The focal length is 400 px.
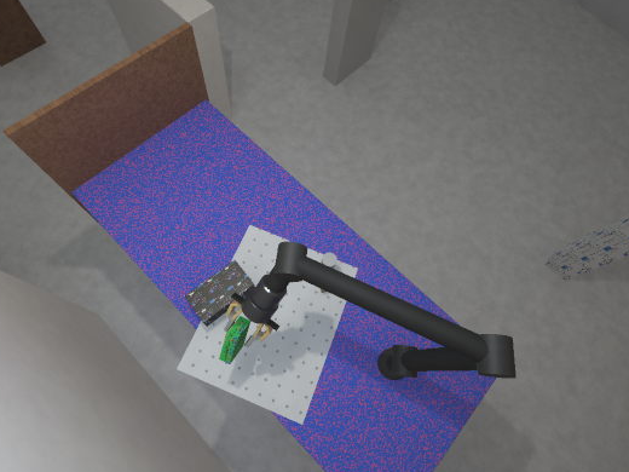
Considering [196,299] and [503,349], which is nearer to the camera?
[503,349]

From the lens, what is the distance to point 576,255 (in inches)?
79.56

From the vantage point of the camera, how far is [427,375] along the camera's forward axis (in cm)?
109.9

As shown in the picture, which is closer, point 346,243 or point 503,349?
point 503,349

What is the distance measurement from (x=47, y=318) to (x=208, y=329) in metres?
0.586

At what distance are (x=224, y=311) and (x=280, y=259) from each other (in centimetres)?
37.4

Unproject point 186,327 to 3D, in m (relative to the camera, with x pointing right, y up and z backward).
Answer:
(-0.620, -0.442, -1.938)

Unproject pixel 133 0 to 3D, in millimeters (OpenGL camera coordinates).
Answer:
(-885, 1149, -1869)

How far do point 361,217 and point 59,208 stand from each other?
1628 mm

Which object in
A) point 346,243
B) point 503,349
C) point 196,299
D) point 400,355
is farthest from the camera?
point 346,243

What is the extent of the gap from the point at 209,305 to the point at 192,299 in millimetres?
48

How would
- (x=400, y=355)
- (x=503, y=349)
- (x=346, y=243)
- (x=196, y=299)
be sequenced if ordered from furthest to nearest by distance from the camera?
1. (x=346, y=243)
2. (x=196, y=299)
3. (x=400, y=355)
4. (x=503, y=349)

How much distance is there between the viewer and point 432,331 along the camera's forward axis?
73.4 centimetres

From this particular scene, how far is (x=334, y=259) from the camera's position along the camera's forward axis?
1.110 metres

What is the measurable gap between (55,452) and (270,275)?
1.655ft

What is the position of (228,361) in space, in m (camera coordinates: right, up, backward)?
(-0.202, -0.291, -0.935)

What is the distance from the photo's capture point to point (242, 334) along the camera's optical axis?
0.933m

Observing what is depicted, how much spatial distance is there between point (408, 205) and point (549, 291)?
882 mm

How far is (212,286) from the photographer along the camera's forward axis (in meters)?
1.068

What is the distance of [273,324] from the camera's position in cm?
89.6

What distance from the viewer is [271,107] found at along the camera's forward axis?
2455 millimetres

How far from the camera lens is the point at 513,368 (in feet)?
2.298
